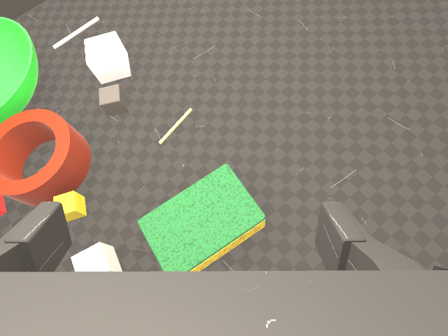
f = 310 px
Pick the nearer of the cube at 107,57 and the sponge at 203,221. the sponge
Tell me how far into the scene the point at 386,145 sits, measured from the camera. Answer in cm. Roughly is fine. 37 centimeters
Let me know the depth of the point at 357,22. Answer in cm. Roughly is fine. 44 centimeters
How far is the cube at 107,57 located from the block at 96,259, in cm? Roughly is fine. 25 centimeters
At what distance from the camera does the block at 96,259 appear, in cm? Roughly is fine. 32 centimeters
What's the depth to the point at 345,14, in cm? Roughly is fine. 45 centimeters
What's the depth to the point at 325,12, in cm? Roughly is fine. 45 centimeters
